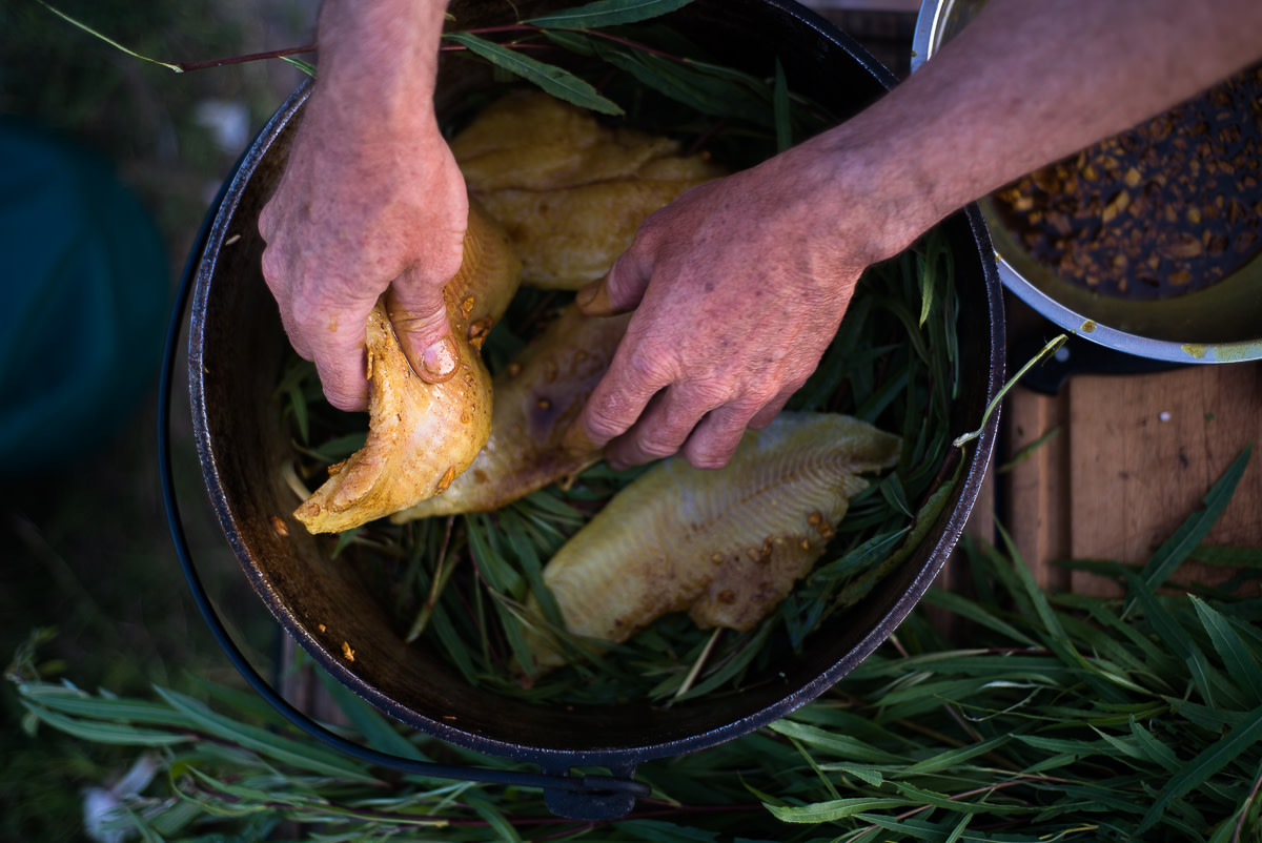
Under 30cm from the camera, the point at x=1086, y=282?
No
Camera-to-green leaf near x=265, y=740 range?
42.5cm
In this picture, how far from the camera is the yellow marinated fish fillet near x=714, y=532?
40.7cm
